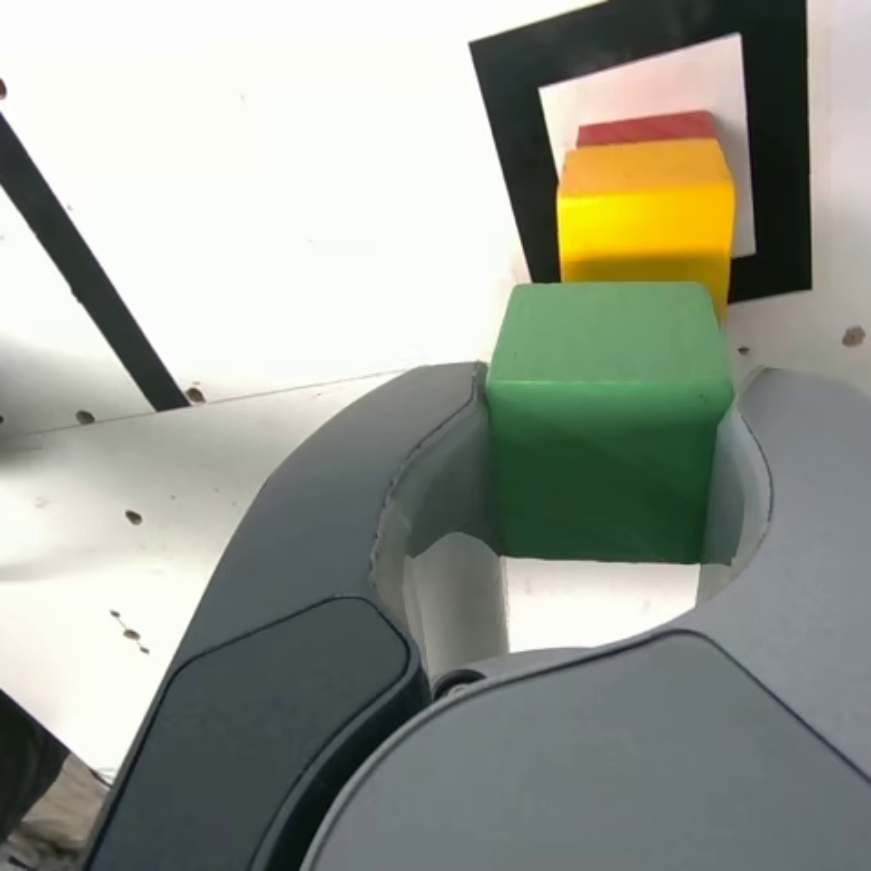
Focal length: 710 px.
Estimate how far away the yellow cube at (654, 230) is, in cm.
16.0
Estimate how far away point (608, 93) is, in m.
0.221
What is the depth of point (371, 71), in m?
0.227
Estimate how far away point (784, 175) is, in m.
0.229
